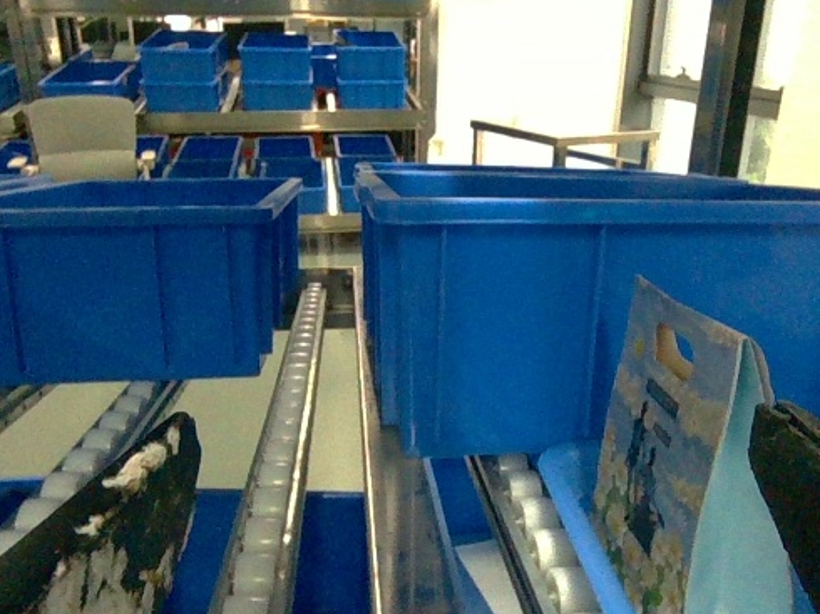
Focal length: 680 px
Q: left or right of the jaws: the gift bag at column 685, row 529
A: Right
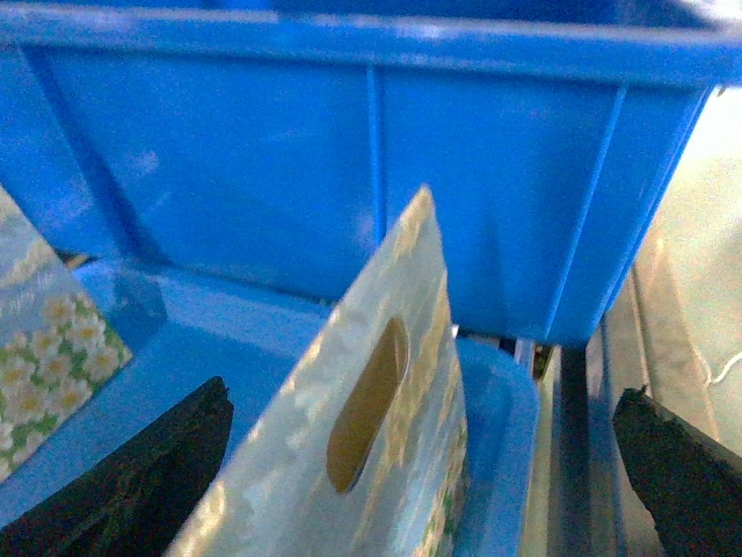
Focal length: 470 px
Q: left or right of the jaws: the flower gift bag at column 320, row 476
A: Left
